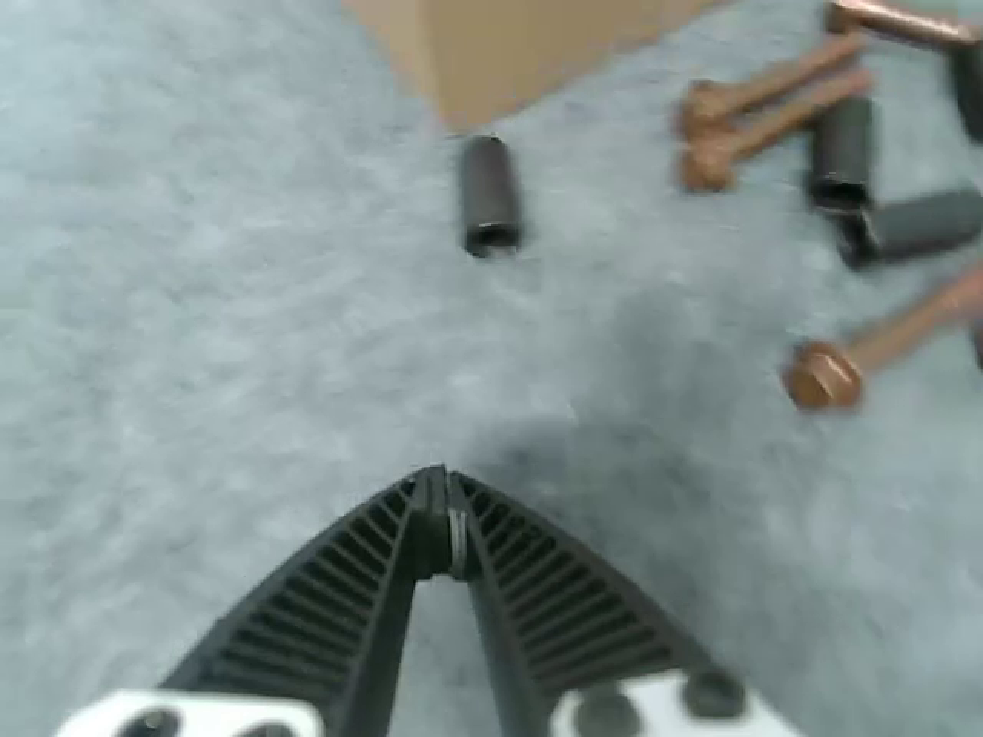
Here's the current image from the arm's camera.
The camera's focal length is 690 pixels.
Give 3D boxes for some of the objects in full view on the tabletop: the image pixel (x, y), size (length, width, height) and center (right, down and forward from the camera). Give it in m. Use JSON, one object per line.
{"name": "black cylindrical tube", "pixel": [839, 180], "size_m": [0.035, 0.018, 0.017], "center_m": [0.104, -0.064, 0.210]}
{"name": "black cylindrical tube", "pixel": [490, 206], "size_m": [0.033, 0.017, 0.016], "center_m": [0.000, -0.051, 0.213]}
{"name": "copper bolt", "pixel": [707, 165], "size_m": [0.073, 0.015, 0.016], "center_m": [0.091, -0.075, 0.217]}
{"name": "copper bolt", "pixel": [707, 106], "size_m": [0.072, 0.015, 0.017], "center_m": [0.092, -0.091, 0.225]}

